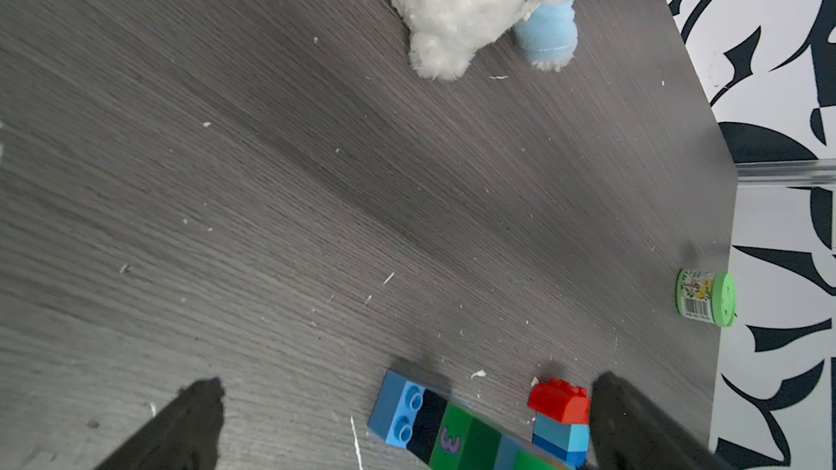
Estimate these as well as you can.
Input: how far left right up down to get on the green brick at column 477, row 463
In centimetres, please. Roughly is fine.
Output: Go 4 cm to the right and 12 cm down.
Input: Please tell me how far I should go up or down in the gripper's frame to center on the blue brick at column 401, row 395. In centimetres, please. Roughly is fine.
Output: The gripper's vertical error to the blue brick at column 401, row 395, expressed in its own frame, is 12 cm down.
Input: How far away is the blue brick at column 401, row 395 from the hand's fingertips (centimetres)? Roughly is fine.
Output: 15 cm away.
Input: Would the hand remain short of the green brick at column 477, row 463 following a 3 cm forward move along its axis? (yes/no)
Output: Yes.
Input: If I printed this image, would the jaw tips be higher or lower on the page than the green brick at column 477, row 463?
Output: In the image, the jaw tips appear higher than the green brick at column 477, row 463.
